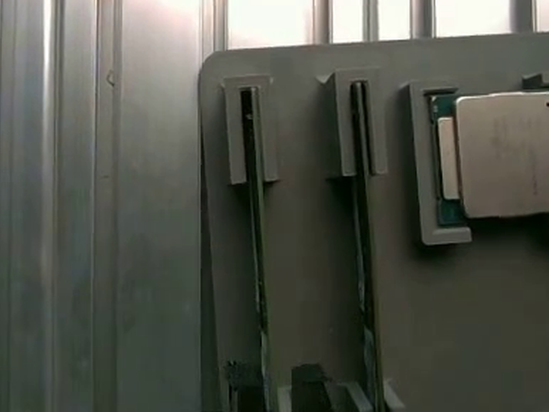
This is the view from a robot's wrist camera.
Judging from the image, how far is the grey holder near (480, 364) from the ram near (258, 250) (centimeters)? Leave out the unit.
9
Tell me if the point at (295, 26) is nearer to the camera than 40 centimeters. Reply YES or NO.
YES
Need depth of the ram near (258, 250) from the camera. I need it in centimeters. Leave out the unit.
19
Give an estimate of the distance between the point at (198, 40) and the twin stick near (366, 250). I need it in centimeters. Leave out the unit.
10
Report the point-to-point distance between the processor chip near (511, 155) and the point at (482, 345). I need it in centimeters. Leave out the unit.
7
Checking: how far is the twin stick near (366, 250) from my camera right now (centimeters)? Leave out the unit.
19
ok so the grey holder near (480, 364) and the point at (233, 90), which one is further away from the camera in this shot
grey holder near (480, 364)
The point at (73, 125) to the point at (76, 370), how far (centimeters)? Leave out the unit.
9
